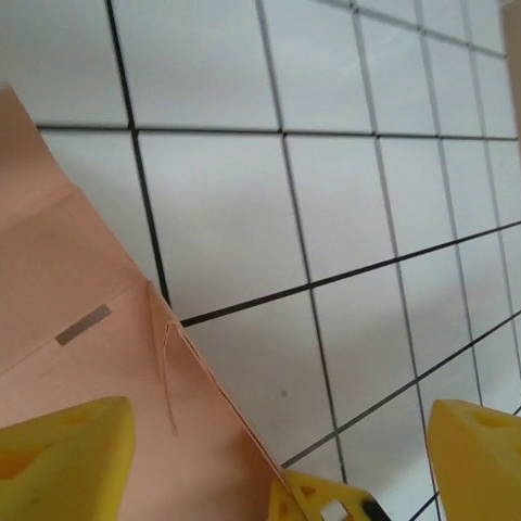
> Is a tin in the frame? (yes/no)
No
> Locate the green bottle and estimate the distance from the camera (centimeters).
Not in view
> How far is the box at (27, 315) displaced sideways from the gripper fingers, in centimeters?
9.3 cm to the left
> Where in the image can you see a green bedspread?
Can't see any green bedspread
